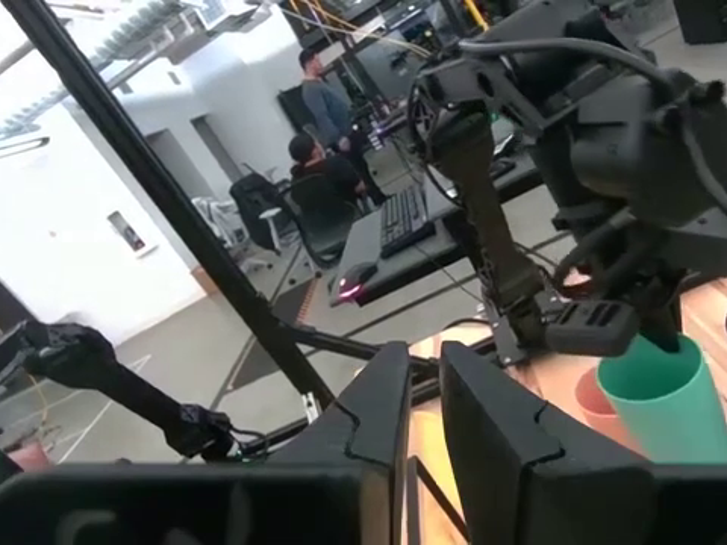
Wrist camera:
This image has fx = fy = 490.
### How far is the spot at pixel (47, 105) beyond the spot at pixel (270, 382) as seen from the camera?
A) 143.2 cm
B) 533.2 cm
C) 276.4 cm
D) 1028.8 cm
A) 143.2 cm

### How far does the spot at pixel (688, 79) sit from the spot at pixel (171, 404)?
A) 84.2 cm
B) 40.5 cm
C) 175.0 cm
A) 84.2 cm

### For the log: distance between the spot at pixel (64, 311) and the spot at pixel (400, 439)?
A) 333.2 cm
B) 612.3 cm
B) 612.3 cm

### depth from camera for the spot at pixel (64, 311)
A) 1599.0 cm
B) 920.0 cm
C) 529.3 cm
C) 529.3 cm

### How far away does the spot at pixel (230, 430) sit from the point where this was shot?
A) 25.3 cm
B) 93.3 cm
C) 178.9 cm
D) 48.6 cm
B) 93.3 cm

